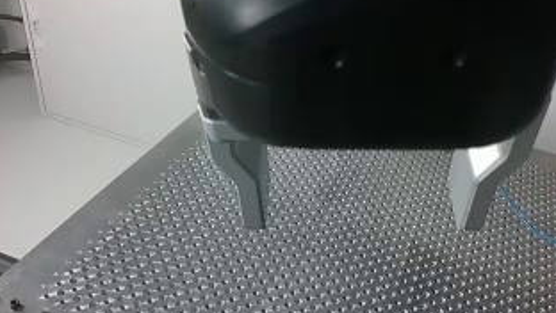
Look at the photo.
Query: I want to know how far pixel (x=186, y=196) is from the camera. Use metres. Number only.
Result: 0.76
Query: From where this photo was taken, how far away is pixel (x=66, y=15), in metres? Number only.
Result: 1.87
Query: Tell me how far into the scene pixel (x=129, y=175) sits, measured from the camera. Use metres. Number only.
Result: 0.79
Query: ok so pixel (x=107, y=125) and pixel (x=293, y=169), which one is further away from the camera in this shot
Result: pixel (x=107, y=125)
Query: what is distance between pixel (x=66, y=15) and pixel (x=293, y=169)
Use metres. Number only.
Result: 1.33
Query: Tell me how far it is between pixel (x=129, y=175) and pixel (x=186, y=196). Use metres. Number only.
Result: 0.09
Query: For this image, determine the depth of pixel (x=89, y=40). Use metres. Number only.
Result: 1.88
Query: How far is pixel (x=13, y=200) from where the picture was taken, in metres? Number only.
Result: 1.82
